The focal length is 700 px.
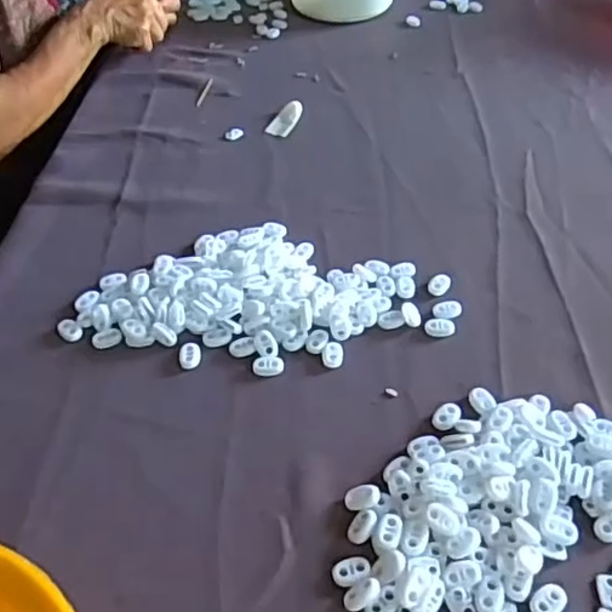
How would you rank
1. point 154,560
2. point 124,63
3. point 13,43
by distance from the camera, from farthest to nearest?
point 124,63
point 13,43
point 154,560

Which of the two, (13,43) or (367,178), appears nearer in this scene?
(367,178)

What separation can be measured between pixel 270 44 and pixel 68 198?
1.308 ft

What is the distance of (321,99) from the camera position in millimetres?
827

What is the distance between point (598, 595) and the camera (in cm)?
41.1

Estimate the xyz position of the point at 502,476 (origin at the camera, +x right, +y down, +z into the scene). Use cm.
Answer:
(12.4, 10.7, 44.9)

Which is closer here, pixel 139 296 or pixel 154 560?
pixel 154 560

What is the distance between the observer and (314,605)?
41.0 cm

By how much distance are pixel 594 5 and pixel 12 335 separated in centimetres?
94.0

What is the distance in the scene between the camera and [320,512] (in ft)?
1.48

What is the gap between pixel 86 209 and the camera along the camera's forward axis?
68.6 centimetres

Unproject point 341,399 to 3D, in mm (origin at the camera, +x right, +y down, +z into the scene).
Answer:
(26, 67, 514)

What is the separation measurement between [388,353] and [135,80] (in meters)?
0.54

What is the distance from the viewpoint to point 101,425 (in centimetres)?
50.6

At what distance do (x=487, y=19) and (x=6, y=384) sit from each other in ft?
2.68

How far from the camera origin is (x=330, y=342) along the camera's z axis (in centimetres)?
54.9

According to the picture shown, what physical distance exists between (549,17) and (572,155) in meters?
0.38

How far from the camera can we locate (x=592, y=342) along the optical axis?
549mm

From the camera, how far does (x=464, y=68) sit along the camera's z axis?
2.914 ft

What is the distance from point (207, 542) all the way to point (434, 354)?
0.709ft

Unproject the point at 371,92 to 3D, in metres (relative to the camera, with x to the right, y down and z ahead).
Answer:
(0.080, -0.261, 0.847)

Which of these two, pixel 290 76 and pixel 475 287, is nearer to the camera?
pixel 475 287

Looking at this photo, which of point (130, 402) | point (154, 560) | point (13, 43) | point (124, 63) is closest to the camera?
point (154, 560)
